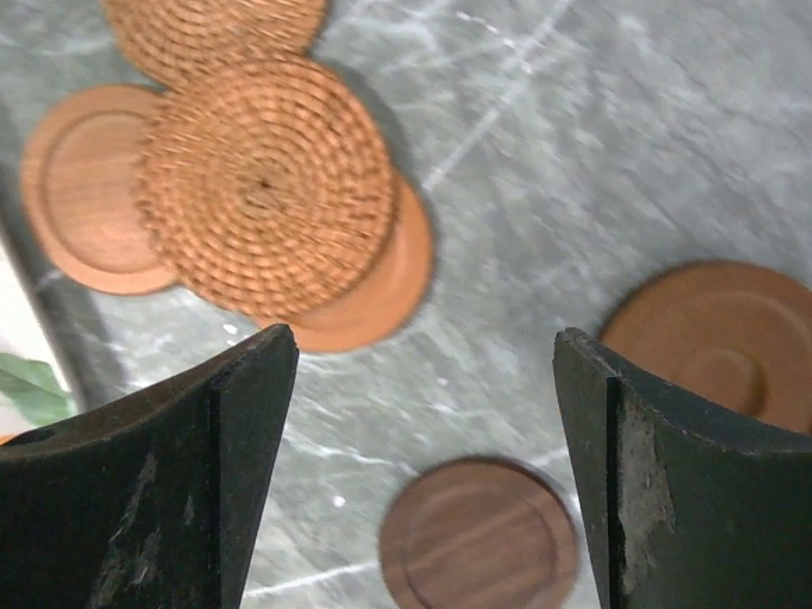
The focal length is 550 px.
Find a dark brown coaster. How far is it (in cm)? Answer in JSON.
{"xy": [477, 535], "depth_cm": 24.6}
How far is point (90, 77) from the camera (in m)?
0.235
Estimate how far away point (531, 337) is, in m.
0.240
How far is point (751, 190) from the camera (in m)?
0.229
